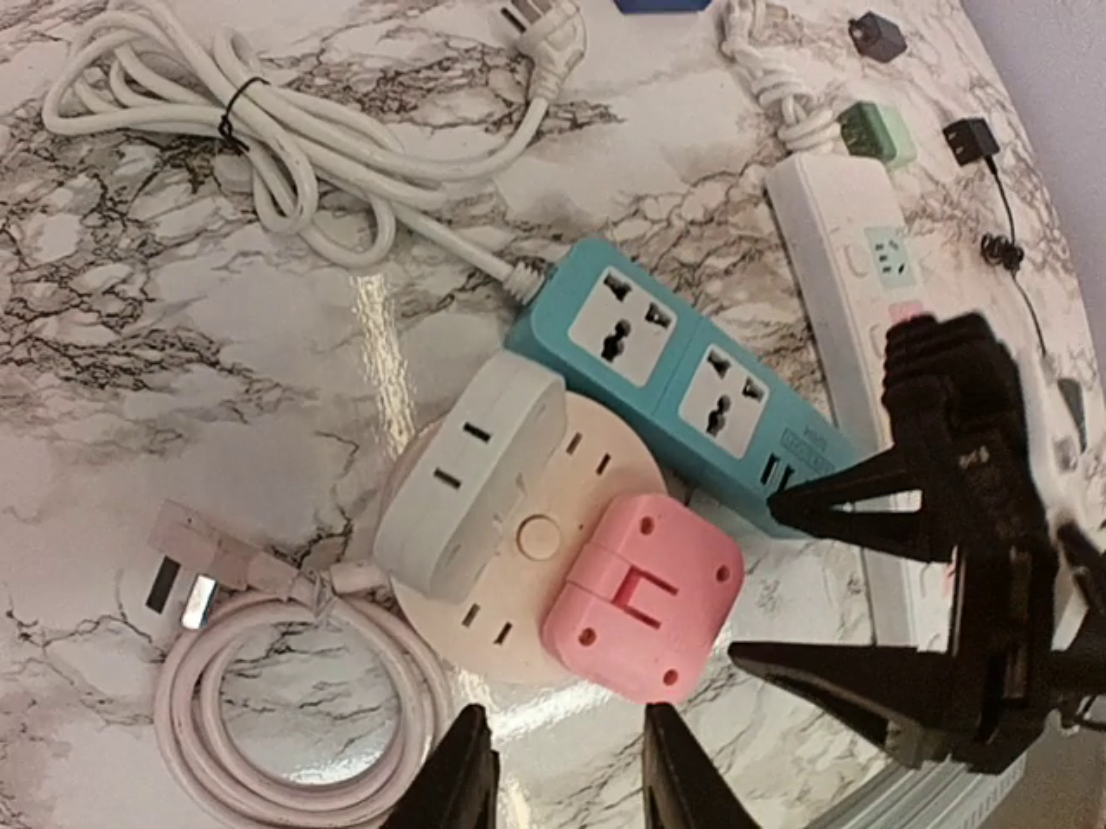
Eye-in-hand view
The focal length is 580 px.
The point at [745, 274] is 0.0 cm above the table.
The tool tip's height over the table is 11.9 cm.
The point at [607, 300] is 3.1 cm above the table.
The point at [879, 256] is 3.0 cm above the table.
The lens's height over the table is 21.1 cm.
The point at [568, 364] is 2.9 cm above the table.
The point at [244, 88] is 3.6 cm above the table.
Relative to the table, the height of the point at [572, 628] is 4.5 cm.
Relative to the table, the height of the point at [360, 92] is 0.0 cm.
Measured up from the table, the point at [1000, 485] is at 15.5 cm.
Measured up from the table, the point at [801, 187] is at 2.7 cm.
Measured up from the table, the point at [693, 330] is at 3.0 cm.
